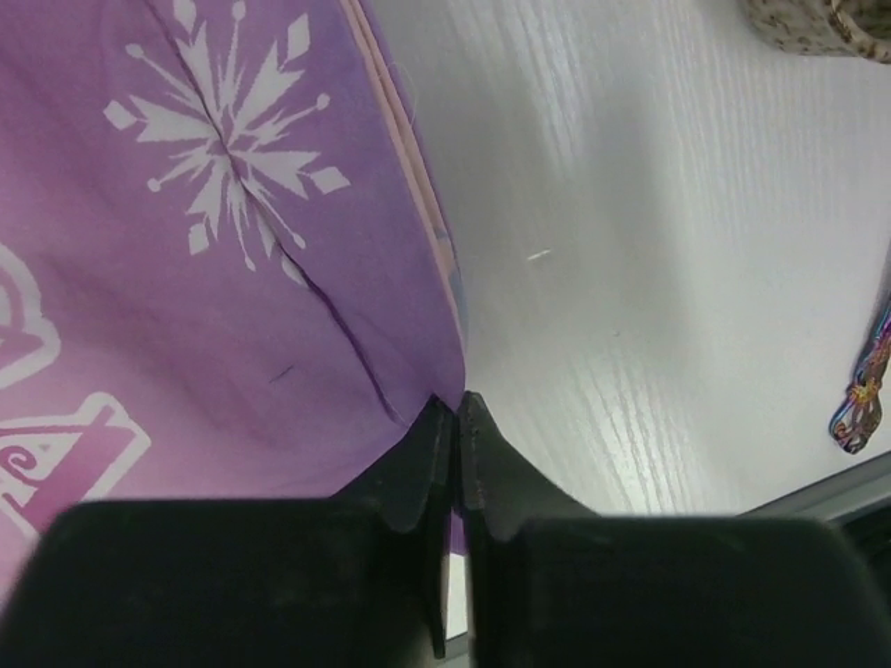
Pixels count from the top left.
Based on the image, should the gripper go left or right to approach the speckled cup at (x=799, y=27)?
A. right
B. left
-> A
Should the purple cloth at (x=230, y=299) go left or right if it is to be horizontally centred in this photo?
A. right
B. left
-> A
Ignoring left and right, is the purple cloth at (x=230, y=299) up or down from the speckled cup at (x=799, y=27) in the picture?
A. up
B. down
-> B
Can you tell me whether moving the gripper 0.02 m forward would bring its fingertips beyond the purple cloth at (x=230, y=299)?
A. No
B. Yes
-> A
